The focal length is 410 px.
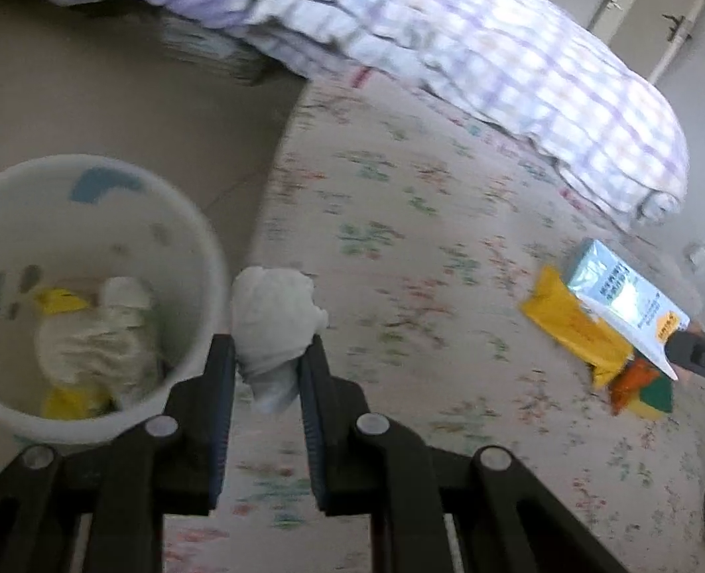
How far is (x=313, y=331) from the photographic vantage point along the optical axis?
12.6 centimetres

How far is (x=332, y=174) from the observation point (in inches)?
12.08

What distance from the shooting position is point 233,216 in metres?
0.658

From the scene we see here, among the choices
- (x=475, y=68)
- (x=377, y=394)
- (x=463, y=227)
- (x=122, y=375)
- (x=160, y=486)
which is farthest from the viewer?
(x=475, y=68)

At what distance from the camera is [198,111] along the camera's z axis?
758 mm

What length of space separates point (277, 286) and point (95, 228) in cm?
22.0

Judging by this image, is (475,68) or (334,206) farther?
(475,68)

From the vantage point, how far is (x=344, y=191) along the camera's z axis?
302 mm

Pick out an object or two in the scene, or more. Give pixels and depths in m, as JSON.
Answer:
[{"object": "flowered bedspread", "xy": [417, 253], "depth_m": 0.301}, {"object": "white bin", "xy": [72, 295], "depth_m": 0.276}, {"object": "crumpled white tissue wad", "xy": [276, 316], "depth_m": 0.121}]

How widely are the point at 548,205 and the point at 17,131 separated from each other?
882 millimetres

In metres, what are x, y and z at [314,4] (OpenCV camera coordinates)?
(-0.031, -0.353, 0.425)

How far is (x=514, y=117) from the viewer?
1.427 ft

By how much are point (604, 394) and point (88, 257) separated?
476mm

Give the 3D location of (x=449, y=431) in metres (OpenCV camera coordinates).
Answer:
(0.062, 0.087, 0.232)

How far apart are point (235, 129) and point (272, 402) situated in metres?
0.778

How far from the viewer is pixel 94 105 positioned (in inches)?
25.32

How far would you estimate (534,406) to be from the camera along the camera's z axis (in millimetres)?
274

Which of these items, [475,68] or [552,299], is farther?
[475,68]
